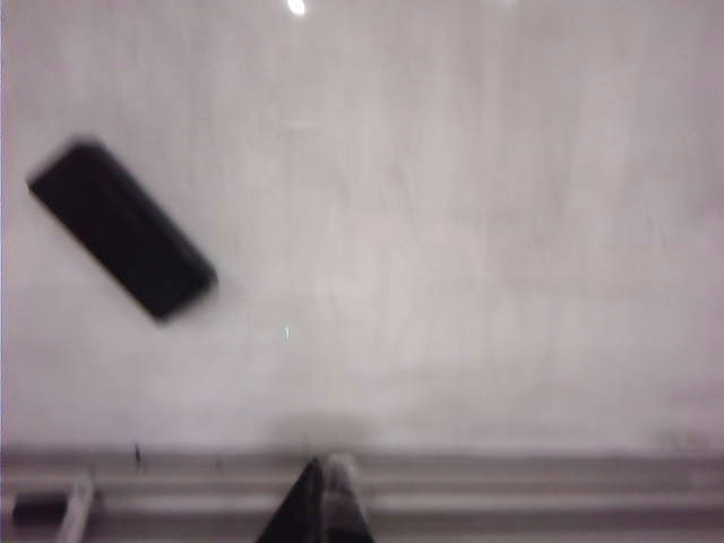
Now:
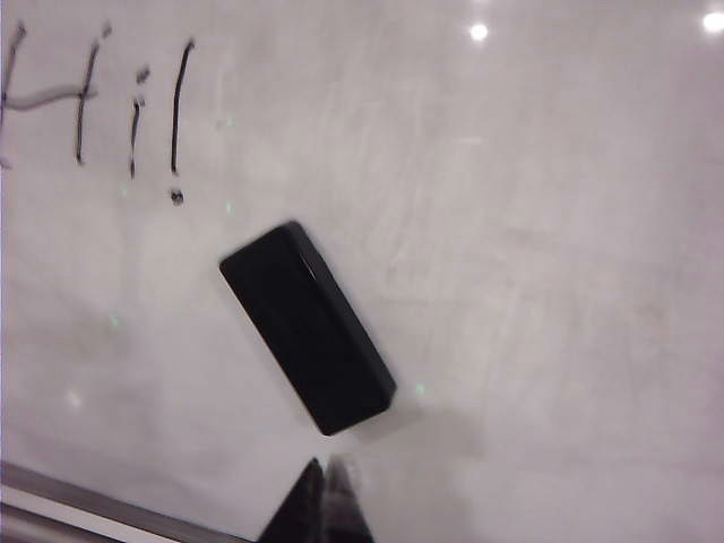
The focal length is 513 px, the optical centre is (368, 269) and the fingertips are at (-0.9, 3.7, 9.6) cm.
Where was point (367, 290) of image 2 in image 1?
[173, 195]
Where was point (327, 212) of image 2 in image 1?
[121, 129]
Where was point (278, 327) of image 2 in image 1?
[99, 234]
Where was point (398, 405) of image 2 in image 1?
[225, 291]
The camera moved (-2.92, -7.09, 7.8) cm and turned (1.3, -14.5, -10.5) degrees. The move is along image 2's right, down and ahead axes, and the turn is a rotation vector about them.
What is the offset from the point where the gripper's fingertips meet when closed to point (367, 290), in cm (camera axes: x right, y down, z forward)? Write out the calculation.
Same point in image 1: (173, 195)
Lens distortion: small
With the camera's turn undone = (173, 195) rotated by (-1.3, 14.5, 10.5) degrees = (325, 190)
Disparity in y = 190 − 290 = -100 px
Pixels from centre = 190 − 269 = -79 px
Depth = (focal length × move down − pixels from centre × move ahead) / disparity = (513 × (-7.09) − (-79) × 7.8) / (-100) = (-3637.17 − (-616.2)) / (-100) = -3020.97 / (-100) = 30.2 cm
Right of the camera = (x − centre x) × depth / focal length = (367 − 368) × 30.2 / 513 = -0.1 cm
Down from the camera = (y − centre y) × depth / focal length = (290 − 269) × 30.2 / 513 = 1.2 cm
Offset = (right, down, depth) − fingertips = (-0.1, 1.2, 30.2) − (-0.9, 3.7, 9.6) = (0.8, -2.5, 20.6) cm
Between the fingers? no
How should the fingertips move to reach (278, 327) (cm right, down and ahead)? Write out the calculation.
Same point in image 1: (99, 234)
Lens distortion: small
With the camera's turn undone = (99, 234) rotated by (-1.3, 14.5, 10.5) degrees = (256, 215)
Disparity in y = 215 − 327 = -112 px
Pixels from centre = 215 − 269 = -54 px
Depth = (focal length × move down − pixels from centre × move ahead) / disparity = (513 × (-7.09) − (-54) × 7.8) / (-112) = (-3637.17 − (-421.2)) / (-112) = -3215.97 / (-112) = 28.7 cm
Right of the camera = (x − centre x) × depth / focal length = (278 − 368) × 28.7 / 513 = -5.0 cm
Down from the camera = (y − centre y) × depth / focal length = (327 − 269) × 28.7 / 513 = 3.2 cm
Offset = (right, down, depth) − fingertips = (-5.0, 3.2, 28.7) − (-0.9, 3.7, 9.6) = (-4.1, -0.5, 19.1) cm
Between the fingers? no
